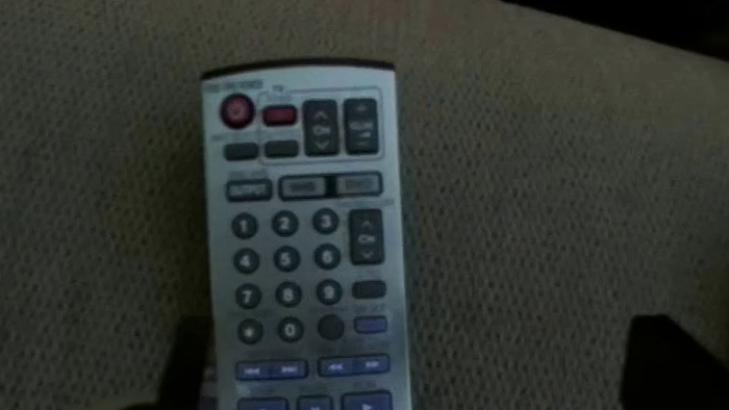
Measured from the camera, point [415, 124] is 24 cm away.
The z-distance from the camera to the remote controller @ [309, 280] is 21 cm.
The camera is separated from point [403, 114] by 24 cm.
The nearer to the camera, of point [379, 87] and point [549, 124], is point [379, 87].
From the viewpoint of this photo, point [345, 20] is 26 cm away.
Point [173, 105] appears at a camera distance of 23 cm.
The camera's distance to point [717, 119] comes out to 26 cm.
